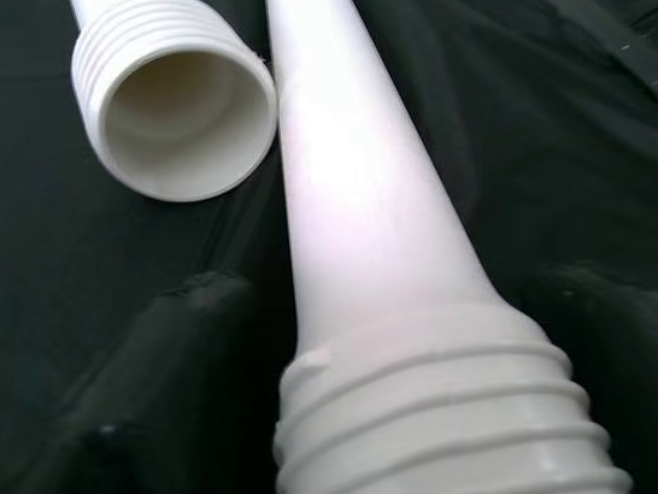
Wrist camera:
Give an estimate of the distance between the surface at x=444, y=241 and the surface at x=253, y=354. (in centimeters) About 3.9 cm.
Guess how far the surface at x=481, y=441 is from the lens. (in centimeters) About 5.6 cm.
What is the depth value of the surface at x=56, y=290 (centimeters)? About 12.2 cm.
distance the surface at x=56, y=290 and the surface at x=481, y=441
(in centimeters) About 10.8 cm.
